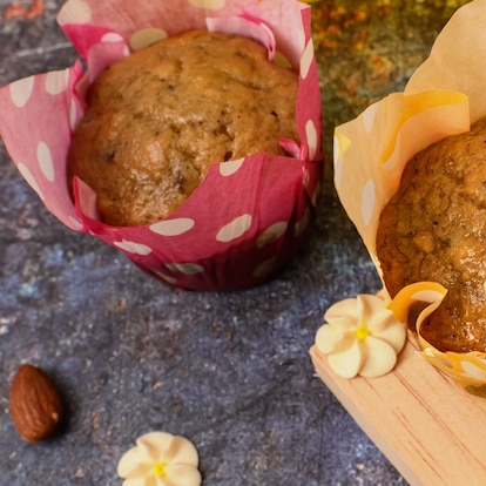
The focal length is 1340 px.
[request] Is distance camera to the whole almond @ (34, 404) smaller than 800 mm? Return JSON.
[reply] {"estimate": true}
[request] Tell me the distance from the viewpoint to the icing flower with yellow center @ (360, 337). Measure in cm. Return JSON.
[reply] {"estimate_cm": 32.9}
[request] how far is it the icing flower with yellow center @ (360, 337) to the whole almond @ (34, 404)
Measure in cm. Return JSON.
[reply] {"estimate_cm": 9.1}
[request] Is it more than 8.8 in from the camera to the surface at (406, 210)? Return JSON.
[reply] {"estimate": true}
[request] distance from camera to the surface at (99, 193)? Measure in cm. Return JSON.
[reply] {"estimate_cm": 33.6}
